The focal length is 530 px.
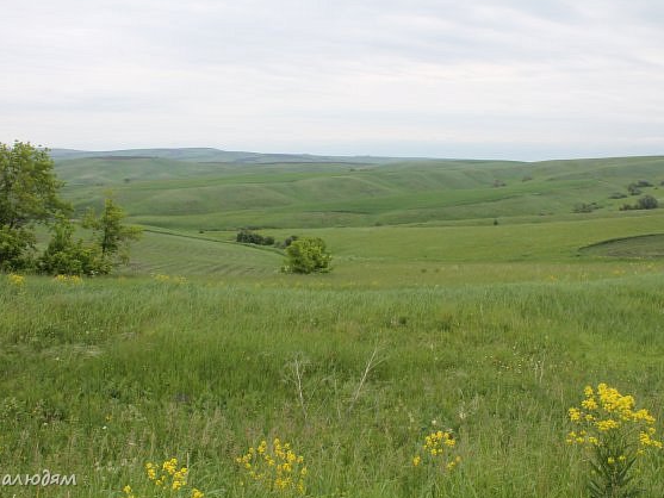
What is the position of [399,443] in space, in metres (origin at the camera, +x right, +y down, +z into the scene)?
(0.75, 2.16, 5.91)

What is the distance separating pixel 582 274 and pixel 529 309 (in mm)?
14461

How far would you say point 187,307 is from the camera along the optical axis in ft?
37.7

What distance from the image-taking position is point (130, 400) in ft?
22.6

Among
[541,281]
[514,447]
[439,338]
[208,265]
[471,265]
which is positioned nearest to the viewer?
[514,447]

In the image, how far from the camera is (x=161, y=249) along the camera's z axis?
69.3 metres

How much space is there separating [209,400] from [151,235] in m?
76.8

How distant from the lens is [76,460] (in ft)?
16.4

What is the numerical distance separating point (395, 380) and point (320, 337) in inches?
80.9

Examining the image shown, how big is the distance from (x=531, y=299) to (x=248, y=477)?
10129mm

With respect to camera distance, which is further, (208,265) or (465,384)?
(208,265)

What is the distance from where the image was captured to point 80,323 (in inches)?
380

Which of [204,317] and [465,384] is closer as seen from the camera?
[465,384]

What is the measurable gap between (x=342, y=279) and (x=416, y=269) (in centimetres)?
841

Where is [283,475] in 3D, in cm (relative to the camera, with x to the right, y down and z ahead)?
(-40, 186, 435)

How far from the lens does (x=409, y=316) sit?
11362 mm

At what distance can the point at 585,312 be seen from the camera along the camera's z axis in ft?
39.7

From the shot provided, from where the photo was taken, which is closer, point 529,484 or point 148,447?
point 529,484

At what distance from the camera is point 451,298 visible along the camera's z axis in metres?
13.4

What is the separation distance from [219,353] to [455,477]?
473 cm

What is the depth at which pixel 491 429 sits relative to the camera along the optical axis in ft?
20.0

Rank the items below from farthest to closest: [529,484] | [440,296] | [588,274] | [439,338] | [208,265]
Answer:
[208,265], [588,274], [440,296], [439,338], [529,484]

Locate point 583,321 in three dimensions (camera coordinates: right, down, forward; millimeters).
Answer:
(5422, 1557, 11509)
